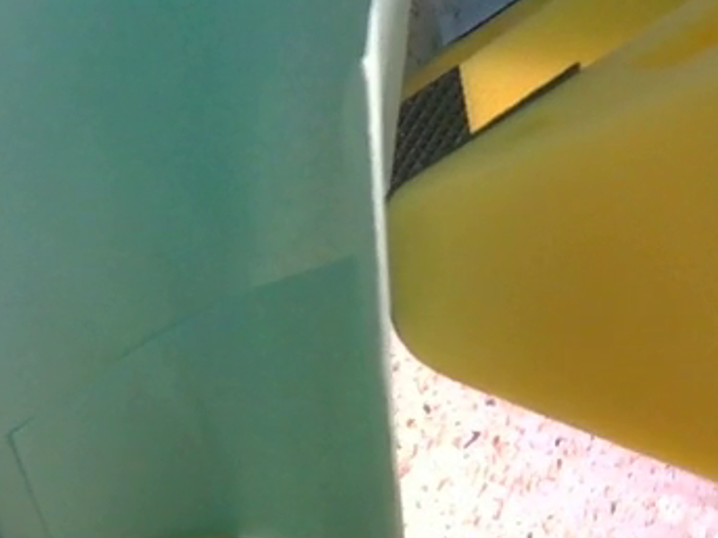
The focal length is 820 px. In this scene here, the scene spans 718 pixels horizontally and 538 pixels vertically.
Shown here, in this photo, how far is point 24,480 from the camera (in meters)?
0.078

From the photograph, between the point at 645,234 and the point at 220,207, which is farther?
the point at 220,207

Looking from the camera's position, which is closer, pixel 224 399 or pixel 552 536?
pixel 224 399

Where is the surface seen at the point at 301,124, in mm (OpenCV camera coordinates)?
(-6, -15, 83)

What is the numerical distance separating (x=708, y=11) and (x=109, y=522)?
0.238ft

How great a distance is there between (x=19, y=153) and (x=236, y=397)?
0.108 feet

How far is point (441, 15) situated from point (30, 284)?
0.080m

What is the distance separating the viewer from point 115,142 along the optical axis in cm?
7.6

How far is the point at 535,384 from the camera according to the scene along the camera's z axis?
0.064 meters

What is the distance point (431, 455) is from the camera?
0.452 feet

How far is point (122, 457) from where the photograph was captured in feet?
0.269

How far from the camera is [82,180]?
0.074m

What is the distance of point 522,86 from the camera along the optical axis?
106mm

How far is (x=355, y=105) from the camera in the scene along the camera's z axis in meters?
0.084

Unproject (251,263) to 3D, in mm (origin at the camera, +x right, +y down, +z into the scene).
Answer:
(-11, -1, 83)

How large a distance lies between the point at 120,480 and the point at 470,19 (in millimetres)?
92

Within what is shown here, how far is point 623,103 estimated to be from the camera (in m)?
0.054

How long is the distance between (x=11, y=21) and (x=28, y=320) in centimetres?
2.6

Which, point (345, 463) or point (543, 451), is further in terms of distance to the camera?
point (543, 451)

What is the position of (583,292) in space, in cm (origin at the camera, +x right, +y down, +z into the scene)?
(1.6, 0.2, 5.9)

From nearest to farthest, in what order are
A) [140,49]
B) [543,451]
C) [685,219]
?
[685,219]
[140,49]
[543,451]

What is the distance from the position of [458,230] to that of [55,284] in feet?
0.123

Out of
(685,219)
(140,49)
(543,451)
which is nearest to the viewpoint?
(685,219)
